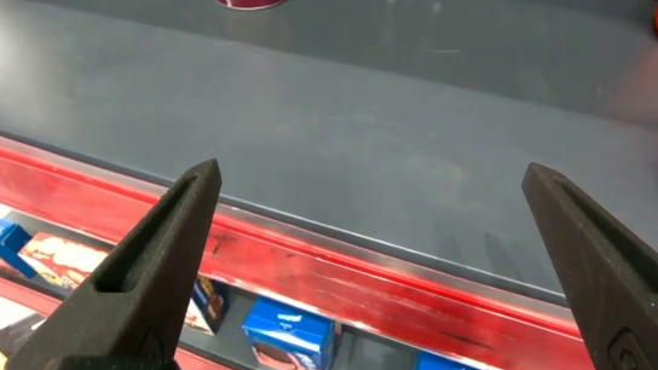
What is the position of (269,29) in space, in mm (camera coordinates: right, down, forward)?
(-46, -121, 312)

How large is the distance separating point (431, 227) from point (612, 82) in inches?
6.95

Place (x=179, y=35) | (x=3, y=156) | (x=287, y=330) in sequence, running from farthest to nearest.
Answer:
(x=287, y=330) → (x=179, y=35) → (x=3, y=156)

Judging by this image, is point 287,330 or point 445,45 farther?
point 287,330

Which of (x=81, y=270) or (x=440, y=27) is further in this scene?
(x=81, y=270)

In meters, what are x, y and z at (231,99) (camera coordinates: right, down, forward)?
(-0.063, -0.055, 0.261)

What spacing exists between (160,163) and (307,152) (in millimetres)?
83

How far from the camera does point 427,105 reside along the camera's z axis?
248 mm

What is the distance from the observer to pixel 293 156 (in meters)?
0.227

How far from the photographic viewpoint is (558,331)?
17.0cm

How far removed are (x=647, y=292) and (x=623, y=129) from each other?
197 mm

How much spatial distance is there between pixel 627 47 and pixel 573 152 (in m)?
0.131

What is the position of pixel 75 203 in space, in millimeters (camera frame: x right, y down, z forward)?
(-154, 11, 249)

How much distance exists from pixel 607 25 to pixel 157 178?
0.342 meters

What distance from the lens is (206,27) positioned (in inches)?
12.51

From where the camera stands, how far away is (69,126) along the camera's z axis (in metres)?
0.253

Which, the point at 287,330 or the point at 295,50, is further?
the point at 287,330

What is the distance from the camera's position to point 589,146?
0.720 ft

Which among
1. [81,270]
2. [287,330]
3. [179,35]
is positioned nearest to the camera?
[179,35]

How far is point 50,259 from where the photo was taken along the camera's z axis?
1.810 feet

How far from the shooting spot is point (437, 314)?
0.187 metres

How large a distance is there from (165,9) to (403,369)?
1.568 ft

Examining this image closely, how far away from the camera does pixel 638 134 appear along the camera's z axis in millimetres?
224
